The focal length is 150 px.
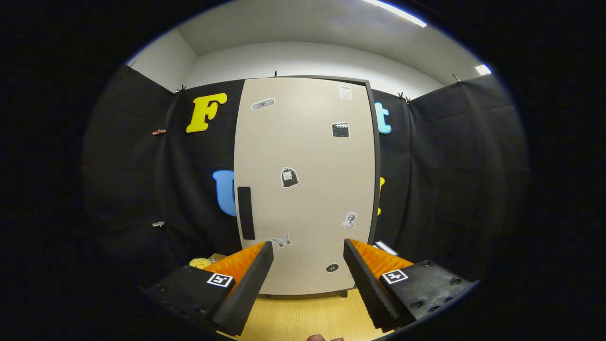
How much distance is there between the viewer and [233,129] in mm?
762

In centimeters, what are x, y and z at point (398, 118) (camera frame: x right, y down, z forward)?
(64.1, -46.5, 86.6)

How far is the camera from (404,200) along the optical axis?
87.2 cm

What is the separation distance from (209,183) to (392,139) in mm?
1142

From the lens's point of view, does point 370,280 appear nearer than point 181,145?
Yes

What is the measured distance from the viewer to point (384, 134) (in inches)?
33.93

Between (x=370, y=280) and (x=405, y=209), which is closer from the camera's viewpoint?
(x=370, y=280)

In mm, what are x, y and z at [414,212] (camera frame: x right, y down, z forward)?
(708, 268, 813)

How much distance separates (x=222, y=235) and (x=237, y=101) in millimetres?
902

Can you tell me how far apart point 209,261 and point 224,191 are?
1.432 ft

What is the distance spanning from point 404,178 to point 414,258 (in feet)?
2.159

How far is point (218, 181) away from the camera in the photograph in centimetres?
75.0

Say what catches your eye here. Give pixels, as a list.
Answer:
- shoe cabinet (305,184)
- dark vertical handle (245,212)

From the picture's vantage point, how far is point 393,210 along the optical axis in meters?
0.873

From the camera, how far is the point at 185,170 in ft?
2.312

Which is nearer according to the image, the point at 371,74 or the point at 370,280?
the point at 370,280

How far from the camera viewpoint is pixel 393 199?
87.2 cm

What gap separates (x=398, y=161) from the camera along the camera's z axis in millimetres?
872
